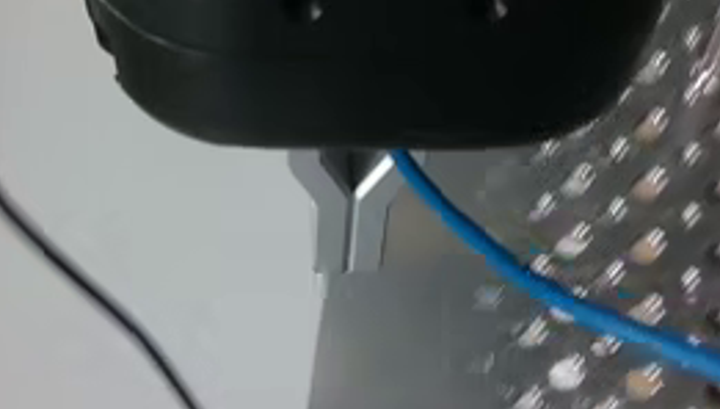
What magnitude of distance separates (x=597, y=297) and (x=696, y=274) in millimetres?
28

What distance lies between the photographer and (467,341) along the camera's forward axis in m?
0.25

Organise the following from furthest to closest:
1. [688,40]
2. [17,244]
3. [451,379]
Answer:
[17,244], [688,40], [451,379]

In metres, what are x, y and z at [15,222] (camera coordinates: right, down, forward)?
(-0.128, 0.007, 0.302)

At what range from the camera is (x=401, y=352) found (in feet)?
0.84

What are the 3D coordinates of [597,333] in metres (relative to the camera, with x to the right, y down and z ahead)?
(0.068, 0.037, 0.249)

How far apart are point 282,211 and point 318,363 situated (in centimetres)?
5.3

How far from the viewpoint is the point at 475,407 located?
0.807 ft

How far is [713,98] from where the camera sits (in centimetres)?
26.8

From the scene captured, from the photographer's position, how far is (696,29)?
0.28m

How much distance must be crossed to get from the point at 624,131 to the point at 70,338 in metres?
0.19

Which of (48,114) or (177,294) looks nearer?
(177,294)

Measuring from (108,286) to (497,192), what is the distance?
134mm

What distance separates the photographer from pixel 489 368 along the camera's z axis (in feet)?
0.82

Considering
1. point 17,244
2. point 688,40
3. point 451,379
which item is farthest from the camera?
point 17,244

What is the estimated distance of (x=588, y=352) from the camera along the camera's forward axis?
24.7 cm

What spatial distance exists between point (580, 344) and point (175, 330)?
0.13m

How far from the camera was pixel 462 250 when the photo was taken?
26.3cm

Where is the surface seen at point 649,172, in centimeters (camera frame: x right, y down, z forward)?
(8.7, -1.0, 26.3)

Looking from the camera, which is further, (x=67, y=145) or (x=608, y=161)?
(x=67, y=145)

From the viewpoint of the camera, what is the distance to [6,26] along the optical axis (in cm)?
32.8

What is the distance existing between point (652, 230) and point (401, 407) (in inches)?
3.57
